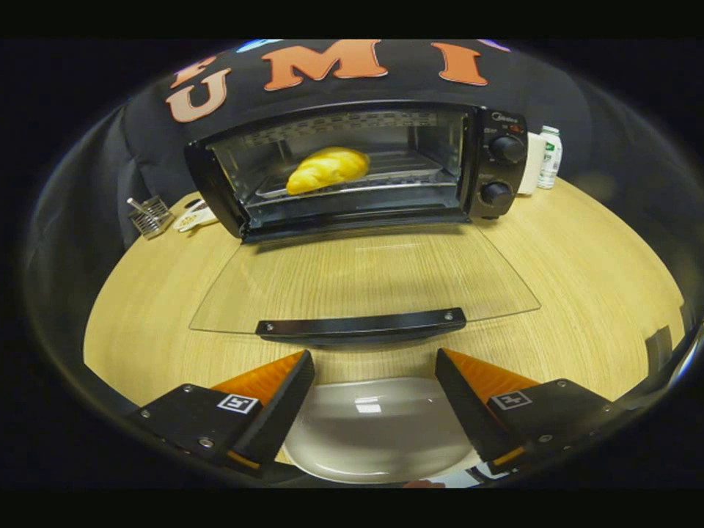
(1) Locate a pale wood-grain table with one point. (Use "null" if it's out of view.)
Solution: [558, 293]
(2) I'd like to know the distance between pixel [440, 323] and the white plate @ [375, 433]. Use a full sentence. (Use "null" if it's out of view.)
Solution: The straight-line distance between pixel [440, 323] and the white plate @ [375, 433] is 9.7 centimetres.
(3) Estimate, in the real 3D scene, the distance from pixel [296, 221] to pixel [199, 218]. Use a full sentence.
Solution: The vector from pixel [296, 221] to pixel [199, 218] has a length of 26.3 centimetres.
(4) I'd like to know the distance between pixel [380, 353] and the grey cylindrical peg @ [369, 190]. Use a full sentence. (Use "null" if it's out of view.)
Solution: null
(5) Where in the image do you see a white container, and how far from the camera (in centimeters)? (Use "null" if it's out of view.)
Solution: [532, 163], 28.9 centimetres
